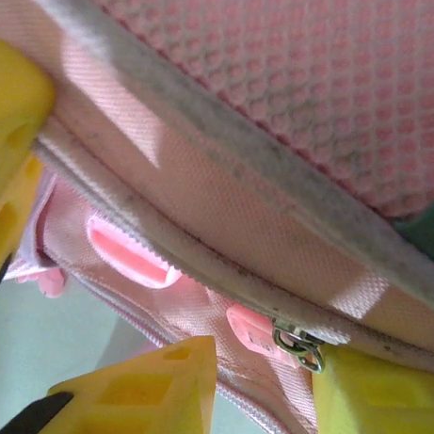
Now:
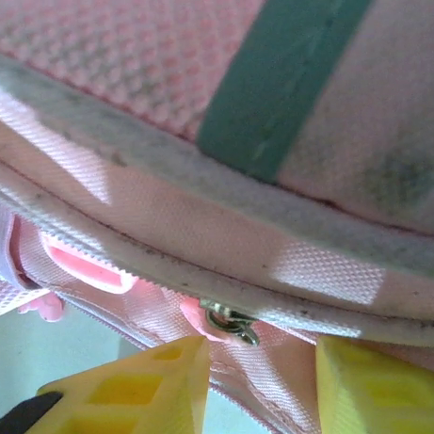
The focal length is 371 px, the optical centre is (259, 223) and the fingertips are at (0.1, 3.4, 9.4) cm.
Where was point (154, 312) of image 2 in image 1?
[193, 312]
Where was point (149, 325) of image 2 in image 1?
[183, 324]
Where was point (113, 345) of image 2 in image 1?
[109, 330]
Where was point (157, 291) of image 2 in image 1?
[202, 292]
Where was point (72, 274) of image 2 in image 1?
[106, 260]
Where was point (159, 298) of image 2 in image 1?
[203, 300]
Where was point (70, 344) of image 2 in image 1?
[64, 323]
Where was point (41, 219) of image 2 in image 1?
[126, 221]
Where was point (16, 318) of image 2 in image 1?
[10, 288]
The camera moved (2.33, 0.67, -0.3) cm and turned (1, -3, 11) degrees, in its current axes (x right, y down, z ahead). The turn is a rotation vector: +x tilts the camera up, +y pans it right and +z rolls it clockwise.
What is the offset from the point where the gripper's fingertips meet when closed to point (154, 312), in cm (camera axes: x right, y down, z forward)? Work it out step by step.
Match in image 1: (193, 312)
Lens distortion: small
Corrected for the turn = (193, 312) rotated by (-1, 3, -11) degrees = (231, 327)
Parallax in x = 231 - 154 = 77 px
Pixels from centre = 231 - 259 = -28 px
Depth = (focal length × move right - pixels from centre × move ahead) / parallax = (371 × 2.33 - (-28) × (-0.3)) / 77 = (864.43 - 8.4) / 77 = 856.03 / 77 = 11.1 cm
Right of the camera = (x - centre x) × depth / focal length = (154 - 259) × 11.1 / 371 = -3.1 cm
Down from the camera = (y - centre y) × depth / focal length = (312 - 223) × 11.1 / 371 = 2.7 cm
Offset = (right, down, depth) - fingertips = (-3.1, 2.7, 11.1) - (0.1, 3.4, 9.4) = (-3.2, -0.7, 1.7) cm
Between the fingers? no
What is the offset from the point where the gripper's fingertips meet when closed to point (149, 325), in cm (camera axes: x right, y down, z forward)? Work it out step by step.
Match in image 1: (183, 324)
Lens distortion: small
Corrected for the turn = (183, 324) rotated by (-1, 3, -11) degrees = (224, 341)
Parallax in x = 224 - 149 = 75 px
Pixels from centre = 224 - 259 = -35 px
Depth = (focal length × move right - pixels from centre × move ahead) / parallax = (371 × 2.33 - (-35) × (-0.3)) / 75 = (864.43 - 10.5) / 75 = 853.93 / 75 = 11.4 cm
Right of the camera = (x - centre x) × depth / focal length = (149 - 259) × 11.4 / 371 = -3.4 cm
Down from the camera = (y - centre y) × depth / focal length = (325 - 223) × 11.4 / 371 = 3.1 cm
Offset = (right, down, depth) - fingertips = (-3.4, 3.1, 11.4) - (0.1, 3.4, 9.4) = (-3.5, -0.3, 2.0) cm
Between the fingers? no
